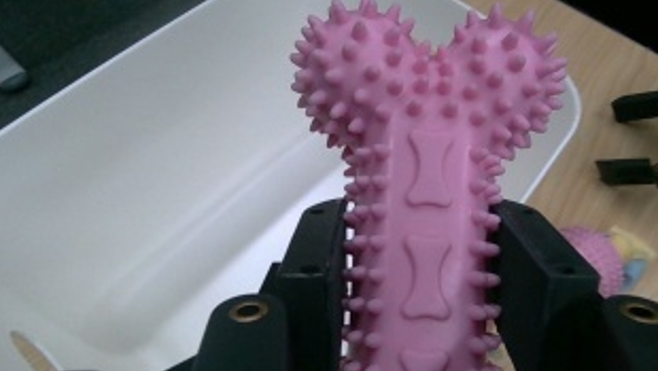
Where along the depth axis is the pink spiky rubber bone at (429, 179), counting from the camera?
around 8.7 centimeters
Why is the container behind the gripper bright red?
The container is white, not bright red.
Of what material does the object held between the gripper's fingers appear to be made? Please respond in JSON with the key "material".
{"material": "rubber"}
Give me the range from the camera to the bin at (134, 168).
around 27.2 centimeters
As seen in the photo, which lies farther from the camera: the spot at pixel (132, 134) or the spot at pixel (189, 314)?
the spot at pixel (189, 314)
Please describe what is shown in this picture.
A black gripper holds a pink, spiky, bone-shaped toy in front of a white bin on a wooden surface, with another pink textured object partly visible to the right.
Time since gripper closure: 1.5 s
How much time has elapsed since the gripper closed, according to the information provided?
According to the information provided, 1.5 seconds have elapsed.
